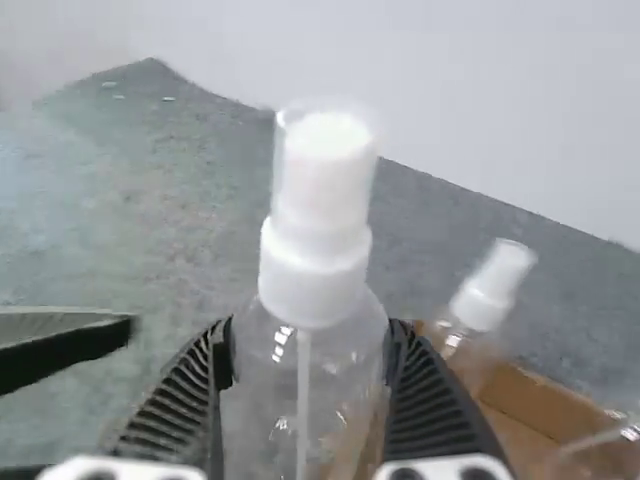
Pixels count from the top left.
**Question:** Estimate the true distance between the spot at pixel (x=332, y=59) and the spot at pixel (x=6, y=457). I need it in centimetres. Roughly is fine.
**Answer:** about 55 centimetres

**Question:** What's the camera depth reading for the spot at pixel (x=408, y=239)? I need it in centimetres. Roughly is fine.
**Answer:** about 50 centimetres

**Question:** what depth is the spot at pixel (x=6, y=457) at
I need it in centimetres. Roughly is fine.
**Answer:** about 28 centimetres

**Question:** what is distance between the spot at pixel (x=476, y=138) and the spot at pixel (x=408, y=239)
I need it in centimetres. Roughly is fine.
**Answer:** about 16 centimetres

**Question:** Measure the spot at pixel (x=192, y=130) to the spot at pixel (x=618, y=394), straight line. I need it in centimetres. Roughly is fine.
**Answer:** about 54 centimetres

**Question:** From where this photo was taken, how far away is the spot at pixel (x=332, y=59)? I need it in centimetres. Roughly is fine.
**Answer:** about 61 centimetres

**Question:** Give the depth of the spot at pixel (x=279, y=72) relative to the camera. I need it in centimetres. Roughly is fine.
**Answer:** about 67 centimetres

